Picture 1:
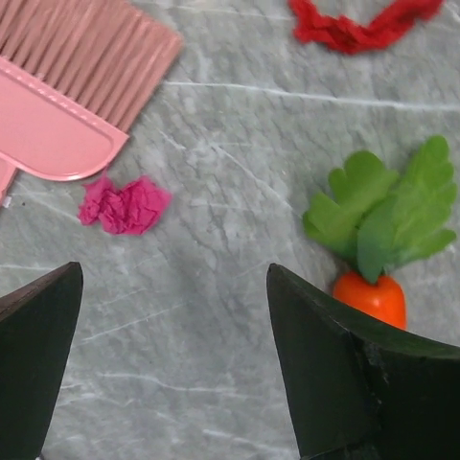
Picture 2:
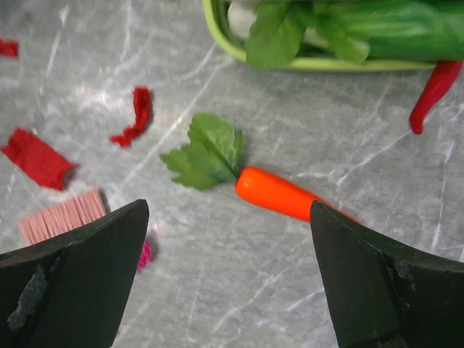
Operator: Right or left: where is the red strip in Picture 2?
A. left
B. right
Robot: A
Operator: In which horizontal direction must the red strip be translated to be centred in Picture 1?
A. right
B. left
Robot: B
